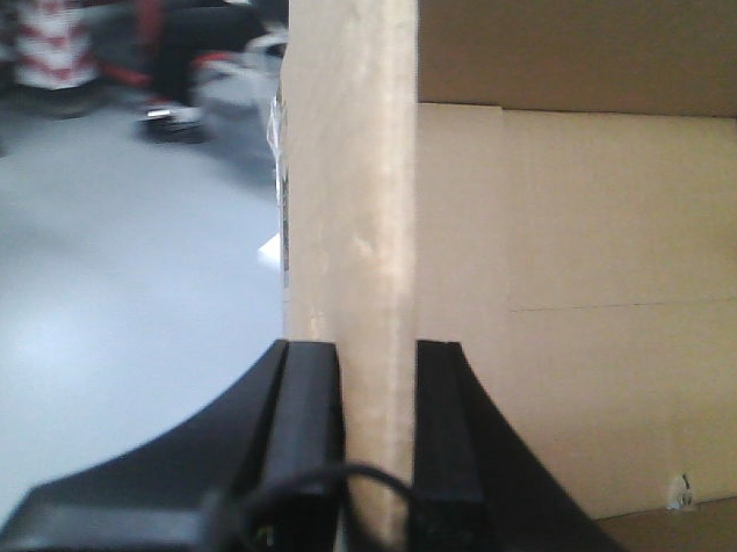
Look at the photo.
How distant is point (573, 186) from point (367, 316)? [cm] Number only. 31.6
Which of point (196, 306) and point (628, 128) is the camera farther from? point (196, 306)
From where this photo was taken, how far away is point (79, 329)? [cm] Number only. 151.7
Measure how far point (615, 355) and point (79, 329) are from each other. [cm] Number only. 148.0
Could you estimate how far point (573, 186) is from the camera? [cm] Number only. 37.3
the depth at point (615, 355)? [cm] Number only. 35.4
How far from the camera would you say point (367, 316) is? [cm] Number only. 9.3
